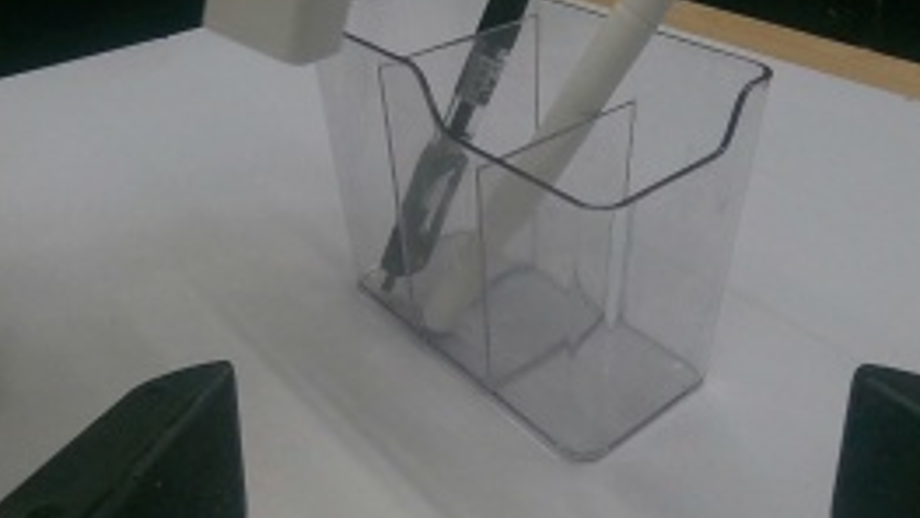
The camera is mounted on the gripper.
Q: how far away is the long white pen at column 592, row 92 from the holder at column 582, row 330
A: It comes to 6.8 cm.
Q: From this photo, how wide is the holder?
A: Somewhere near 12.9 cm.
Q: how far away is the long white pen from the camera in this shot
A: It's 20.8 cm away.
